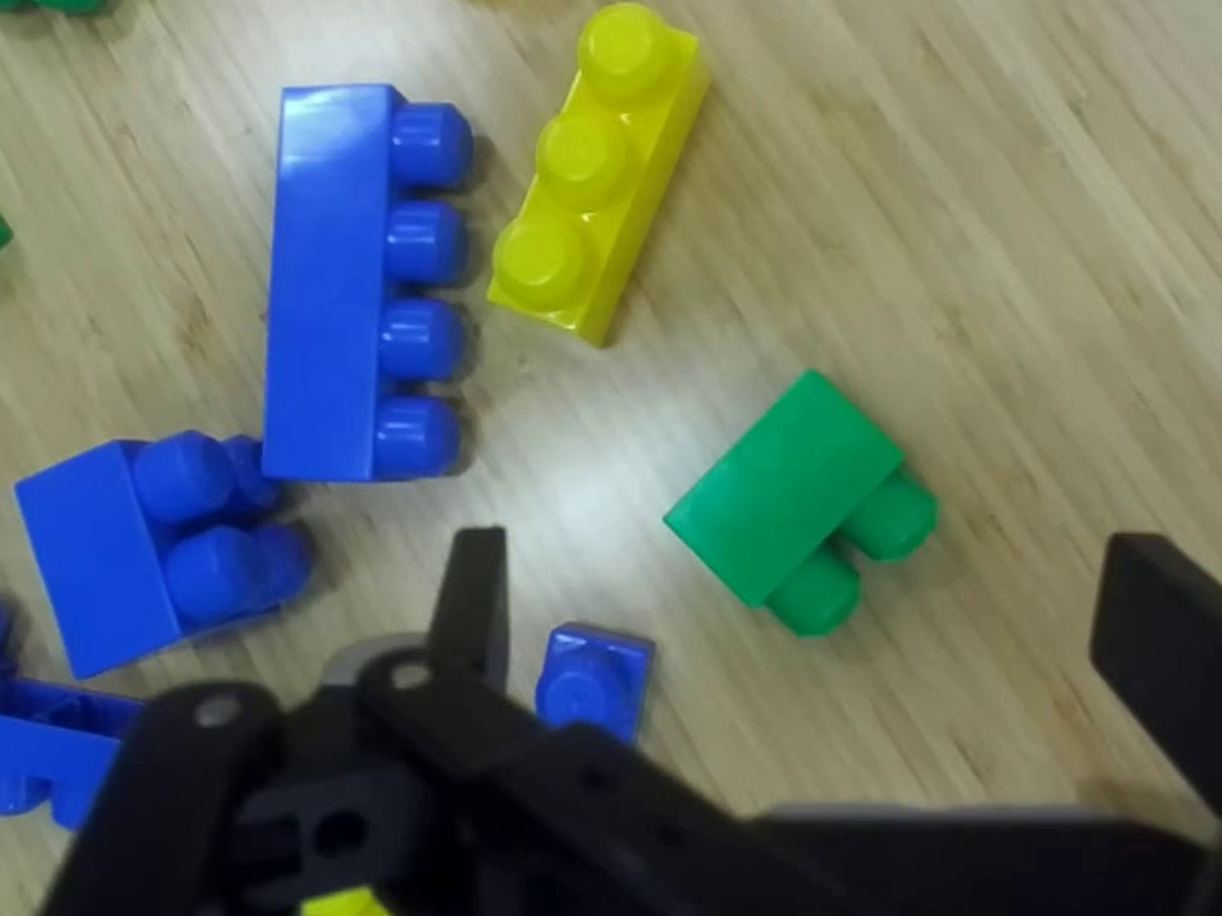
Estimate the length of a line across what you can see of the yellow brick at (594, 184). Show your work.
Actual size ≈ 9.1 cm
Endpoints: (540, 320), (661, 21)
Size in pixels = √((661 - 540)² + (320 - 21)²) = 323 px
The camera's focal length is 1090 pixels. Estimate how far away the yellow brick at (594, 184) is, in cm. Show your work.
Distance = focal length · actual size / size in pixels = 1090 · 9.1 / 323 = 30.7 cm
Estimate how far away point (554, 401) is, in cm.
36.7
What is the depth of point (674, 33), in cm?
32.0
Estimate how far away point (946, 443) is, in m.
0.341
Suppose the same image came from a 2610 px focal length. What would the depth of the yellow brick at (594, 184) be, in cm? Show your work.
Distance = focal length · actual size / size in pixels = 2610 · 9.1 / 323 = 73.5 cm
